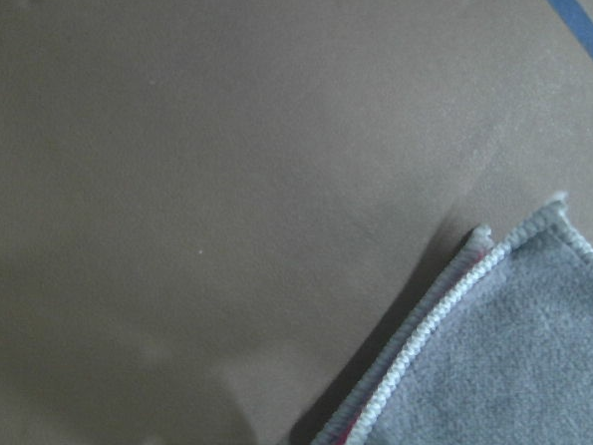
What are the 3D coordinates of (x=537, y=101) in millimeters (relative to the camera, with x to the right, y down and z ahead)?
(90, -45, 173)

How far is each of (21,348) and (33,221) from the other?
1.46 inches

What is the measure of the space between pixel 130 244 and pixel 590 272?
0.161 meters

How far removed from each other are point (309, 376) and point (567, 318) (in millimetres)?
97

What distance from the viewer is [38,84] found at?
0.133 metres

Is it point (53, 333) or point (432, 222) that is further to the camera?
point (432, 222)

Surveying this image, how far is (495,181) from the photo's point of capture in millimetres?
169

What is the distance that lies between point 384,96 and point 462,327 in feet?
0.276

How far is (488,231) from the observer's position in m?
0.169

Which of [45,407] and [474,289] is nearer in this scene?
[45,407]

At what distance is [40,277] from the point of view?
13.5 centimetres

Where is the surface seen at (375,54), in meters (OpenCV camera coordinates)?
(0.027, -0.057, 0.157)

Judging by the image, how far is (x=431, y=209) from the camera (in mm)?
164

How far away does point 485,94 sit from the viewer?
167 mm

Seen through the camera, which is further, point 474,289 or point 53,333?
point 474,289

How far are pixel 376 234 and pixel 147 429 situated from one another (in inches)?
3.78

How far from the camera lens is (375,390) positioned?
0.500ft

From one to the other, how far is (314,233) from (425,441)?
0.080 m

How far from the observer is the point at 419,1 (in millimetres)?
160

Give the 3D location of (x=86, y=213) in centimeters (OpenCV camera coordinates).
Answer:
(-6.2, -0.3, 13.7)

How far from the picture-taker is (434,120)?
16.3 cm
